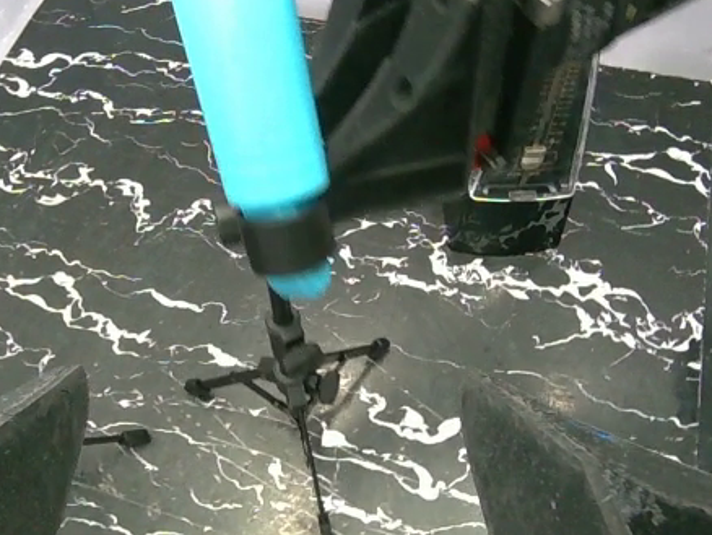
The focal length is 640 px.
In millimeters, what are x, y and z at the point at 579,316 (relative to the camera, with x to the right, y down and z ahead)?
(177, 40, 529)

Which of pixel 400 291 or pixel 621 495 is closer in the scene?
pixel 621 495

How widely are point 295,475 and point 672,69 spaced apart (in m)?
0.538

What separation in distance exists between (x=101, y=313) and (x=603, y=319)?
41.1 cm

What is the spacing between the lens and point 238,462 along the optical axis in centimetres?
46.3

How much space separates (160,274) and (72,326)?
0.282 feet

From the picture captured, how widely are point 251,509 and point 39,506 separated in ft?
1.183

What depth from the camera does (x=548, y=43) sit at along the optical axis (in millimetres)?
203

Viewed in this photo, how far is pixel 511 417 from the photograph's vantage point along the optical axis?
120 millimetres

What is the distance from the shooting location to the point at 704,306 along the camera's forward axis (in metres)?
0.536

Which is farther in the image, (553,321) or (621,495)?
(553,321)

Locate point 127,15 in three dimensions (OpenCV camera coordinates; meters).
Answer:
(-0.251, -0.277, 0.689)

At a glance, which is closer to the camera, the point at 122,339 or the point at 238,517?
the point at 238,517

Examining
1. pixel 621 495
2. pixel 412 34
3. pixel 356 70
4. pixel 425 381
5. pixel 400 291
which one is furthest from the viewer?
pixel 400 291

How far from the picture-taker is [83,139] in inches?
23.92

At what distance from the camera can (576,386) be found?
0.501m

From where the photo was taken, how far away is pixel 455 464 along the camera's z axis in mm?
469

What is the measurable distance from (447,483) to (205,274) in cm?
25.8

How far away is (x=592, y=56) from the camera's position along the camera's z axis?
24.3 cm

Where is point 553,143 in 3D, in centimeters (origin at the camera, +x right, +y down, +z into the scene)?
(13.7, -8.6, 47.0)

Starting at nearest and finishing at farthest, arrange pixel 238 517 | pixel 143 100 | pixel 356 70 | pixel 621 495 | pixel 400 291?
pixel 621 495, pixel 356 70, pixel 238 517, pixel 400 291, pixel 143 100

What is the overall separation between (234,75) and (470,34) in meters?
0.072

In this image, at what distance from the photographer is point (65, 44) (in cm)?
66.8
